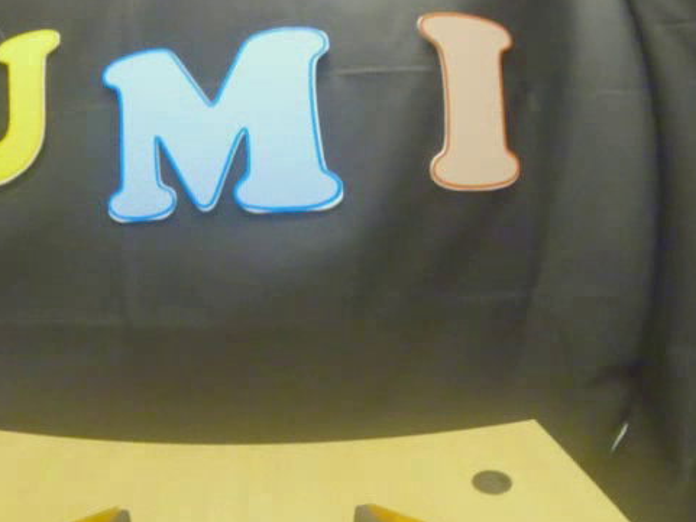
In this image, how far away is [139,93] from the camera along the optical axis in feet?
2.031

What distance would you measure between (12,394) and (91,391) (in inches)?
7.02

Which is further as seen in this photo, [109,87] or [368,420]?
[368,420]

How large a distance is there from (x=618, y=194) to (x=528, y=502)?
59.2 cm

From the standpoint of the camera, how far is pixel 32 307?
0.647 meters

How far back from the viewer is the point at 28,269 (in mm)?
637

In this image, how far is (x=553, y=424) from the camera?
81.7 cm

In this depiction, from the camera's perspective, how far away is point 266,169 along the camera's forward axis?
2.172 feet

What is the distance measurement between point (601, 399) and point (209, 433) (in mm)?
763

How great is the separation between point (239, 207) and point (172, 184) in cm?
11.0

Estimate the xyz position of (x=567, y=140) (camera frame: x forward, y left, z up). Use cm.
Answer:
(72.2, -38.9, 23.6)

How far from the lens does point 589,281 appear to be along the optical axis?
2.497 feet

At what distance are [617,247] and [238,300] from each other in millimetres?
676

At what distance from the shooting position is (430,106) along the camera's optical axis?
68.5cm

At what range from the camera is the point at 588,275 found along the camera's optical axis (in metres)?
0.759

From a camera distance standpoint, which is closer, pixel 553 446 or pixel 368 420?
pixel 553 446

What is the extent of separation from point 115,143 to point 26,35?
12.75 inches

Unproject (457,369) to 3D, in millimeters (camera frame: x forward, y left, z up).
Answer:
(776, -197, -207)

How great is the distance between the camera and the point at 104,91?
620 millimetres

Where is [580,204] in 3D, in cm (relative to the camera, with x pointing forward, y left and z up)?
(73.8, -41.1, 11.6)
